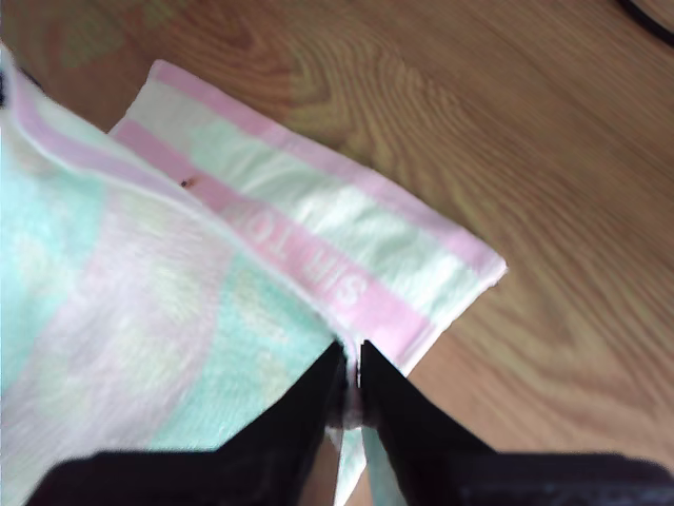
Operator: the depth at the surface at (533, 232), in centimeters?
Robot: Approximately 20.5 cm
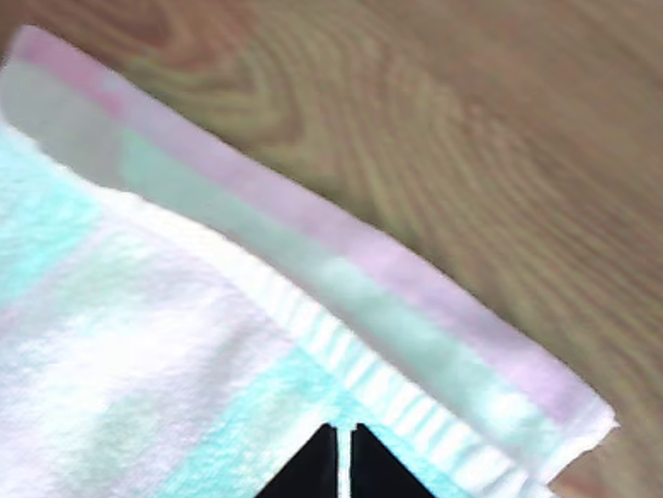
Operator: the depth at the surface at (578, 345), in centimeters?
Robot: Approximately 19.1 cm
